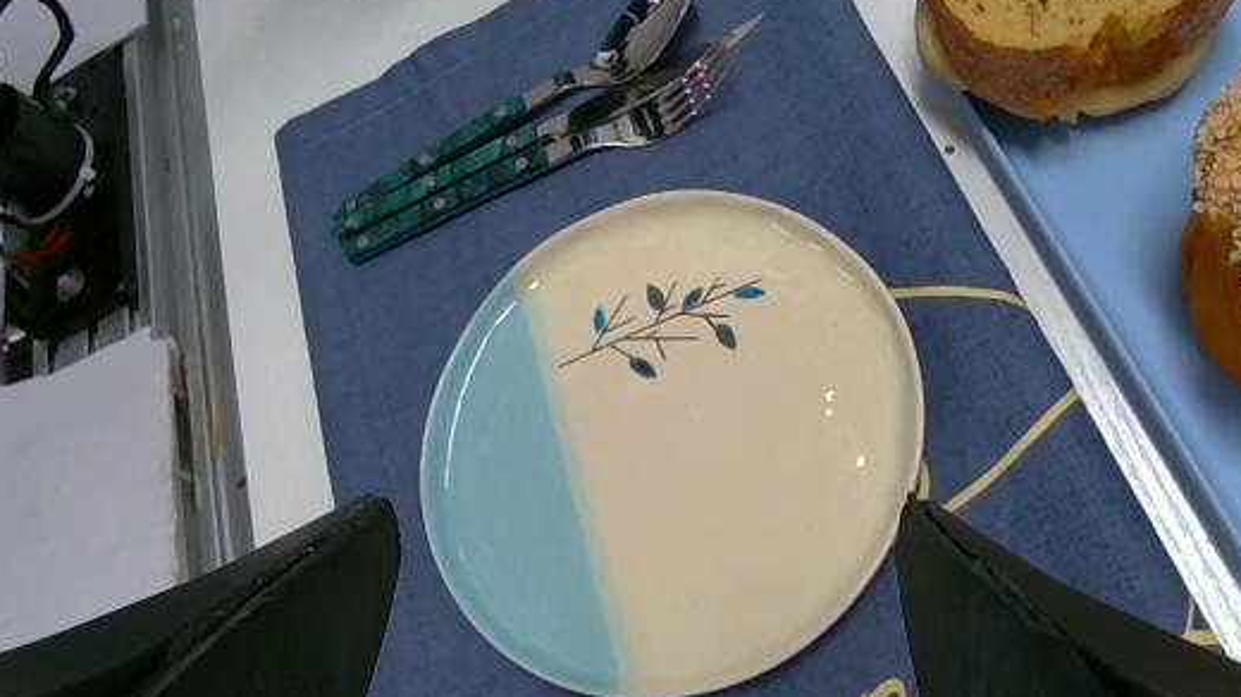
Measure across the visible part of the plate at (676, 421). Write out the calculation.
Real span ≈ 20.6 cm
Edge pixels: (555, 681), (790, 211)
Span in pixels = √((790 − 555)² + (681 − 211)²) = 525 px
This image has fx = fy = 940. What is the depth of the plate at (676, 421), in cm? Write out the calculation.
Distance = focal length × real span / span in pixels = 940 × 20.6 / 525 = 36.9 cm
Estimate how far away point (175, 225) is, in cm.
53.1
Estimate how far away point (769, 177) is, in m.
0.40
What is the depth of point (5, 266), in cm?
55.8
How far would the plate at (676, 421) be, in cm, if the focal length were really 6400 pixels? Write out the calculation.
Distance = focal length × real span / span in pixels = 6400 × 20.6 / 525 = 251.1 cm
